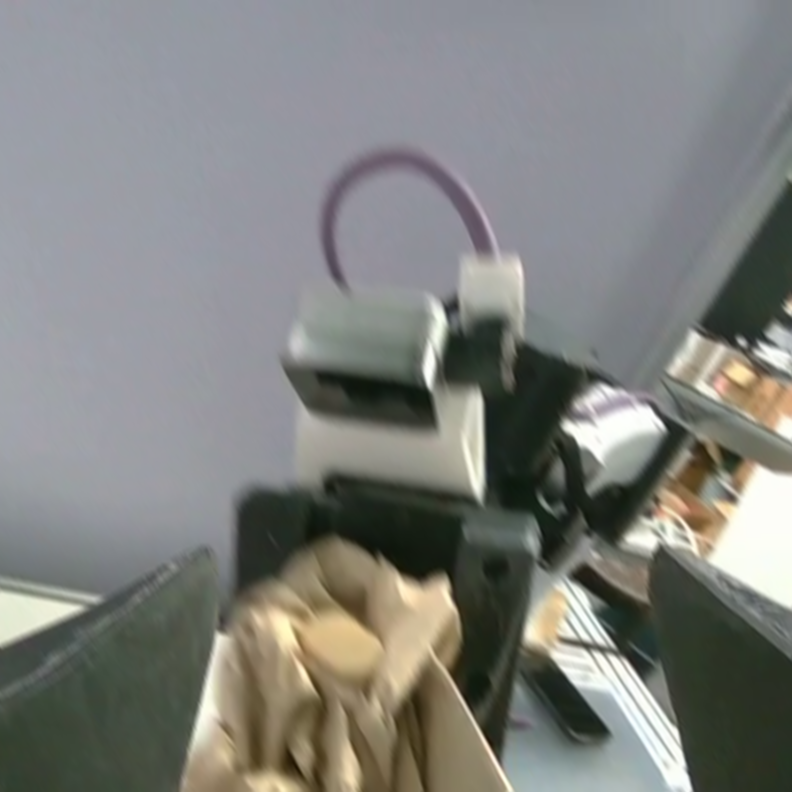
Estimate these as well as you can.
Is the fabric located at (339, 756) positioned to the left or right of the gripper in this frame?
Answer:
left
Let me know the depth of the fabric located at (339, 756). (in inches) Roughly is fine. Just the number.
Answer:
6
